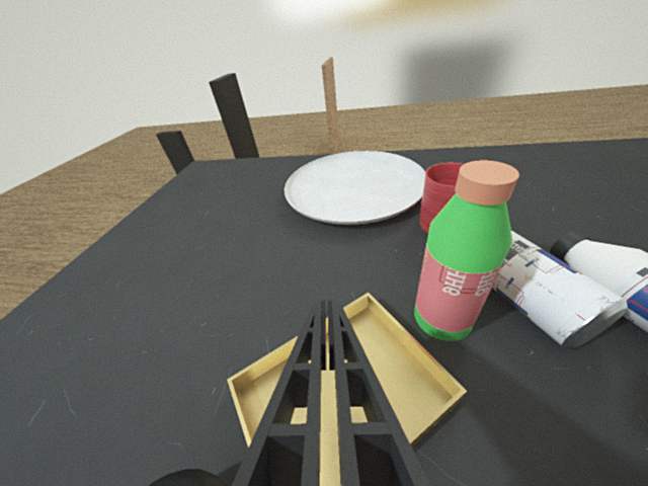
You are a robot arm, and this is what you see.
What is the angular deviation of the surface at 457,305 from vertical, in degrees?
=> 0
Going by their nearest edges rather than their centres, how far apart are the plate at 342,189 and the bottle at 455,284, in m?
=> 0.11
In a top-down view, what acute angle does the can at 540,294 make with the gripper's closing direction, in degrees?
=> 69
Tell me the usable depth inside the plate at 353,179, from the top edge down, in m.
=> 0.02
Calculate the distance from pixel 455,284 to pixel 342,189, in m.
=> 0.29
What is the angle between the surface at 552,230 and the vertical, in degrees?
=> 90
